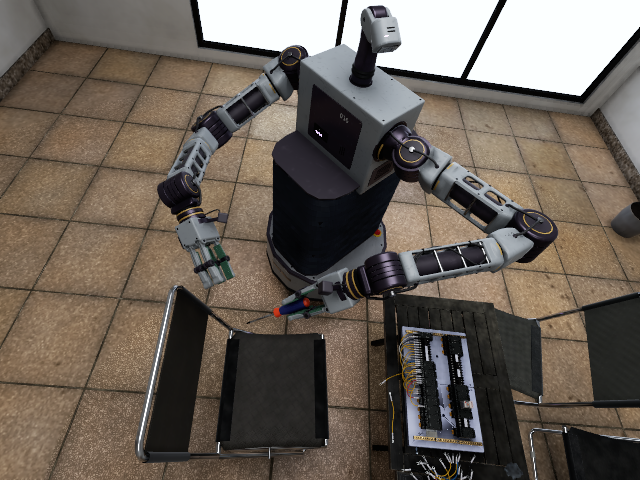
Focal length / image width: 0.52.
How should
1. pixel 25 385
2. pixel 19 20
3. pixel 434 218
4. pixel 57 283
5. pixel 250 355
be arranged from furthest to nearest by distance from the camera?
1. pixel 19 20
2. pixel 434 218
3. pixel 57 283
4. pixel 25 385
5. pixel 250 355

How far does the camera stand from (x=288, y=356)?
1.302 metres

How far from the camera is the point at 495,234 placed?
0.777 m

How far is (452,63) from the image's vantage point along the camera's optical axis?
2.669m

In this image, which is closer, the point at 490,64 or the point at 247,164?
the point at 247,164

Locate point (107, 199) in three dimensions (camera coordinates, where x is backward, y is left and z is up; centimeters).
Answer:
(-191.9, 118.9, 22.7)

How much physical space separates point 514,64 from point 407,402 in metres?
2.725

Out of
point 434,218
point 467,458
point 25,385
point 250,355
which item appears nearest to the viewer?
point 467,458

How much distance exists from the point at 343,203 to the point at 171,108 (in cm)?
183.2

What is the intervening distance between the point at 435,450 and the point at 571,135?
2819 millimetres

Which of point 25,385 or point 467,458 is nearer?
point 467,458

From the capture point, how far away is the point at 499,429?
3.624ft

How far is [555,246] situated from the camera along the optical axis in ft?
6.977

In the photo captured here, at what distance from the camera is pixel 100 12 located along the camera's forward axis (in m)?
2.442

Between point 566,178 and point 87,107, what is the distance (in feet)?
11.034

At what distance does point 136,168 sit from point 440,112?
7.341 ft

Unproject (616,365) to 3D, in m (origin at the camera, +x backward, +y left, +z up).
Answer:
(-1.151, -0.995, -0.421)

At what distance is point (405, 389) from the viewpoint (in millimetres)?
1121

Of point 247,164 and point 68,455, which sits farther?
point 247,164

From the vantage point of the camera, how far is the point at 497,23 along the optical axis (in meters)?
2.413

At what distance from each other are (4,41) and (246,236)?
2.081 meters

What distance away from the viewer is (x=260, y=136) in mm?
2332

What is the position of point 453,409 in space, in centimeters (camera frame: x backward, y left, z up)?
(-109.8, -42.8, -54.3)
